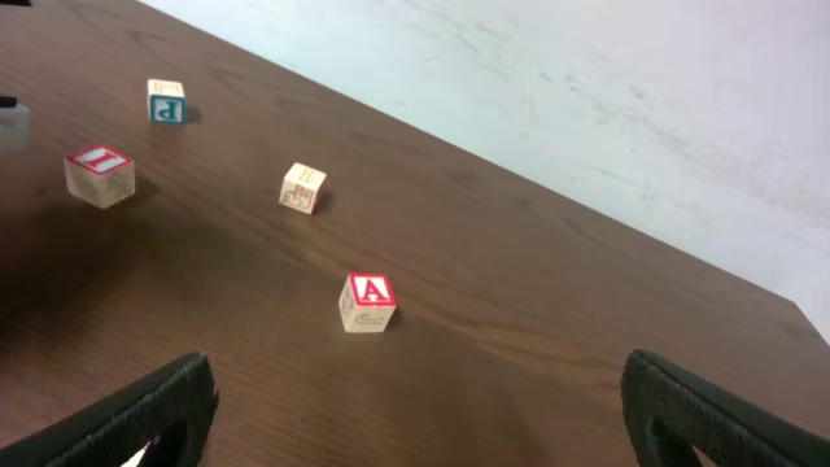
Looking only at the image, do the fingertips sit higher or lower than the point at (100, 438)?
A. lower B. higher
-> B
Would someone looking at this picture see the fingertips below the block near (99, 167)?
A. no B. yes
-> B
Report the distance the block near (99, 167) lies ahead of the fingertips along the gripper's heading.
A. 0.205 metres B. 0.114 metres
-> A
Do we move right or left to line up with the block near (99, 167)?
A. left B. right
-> A
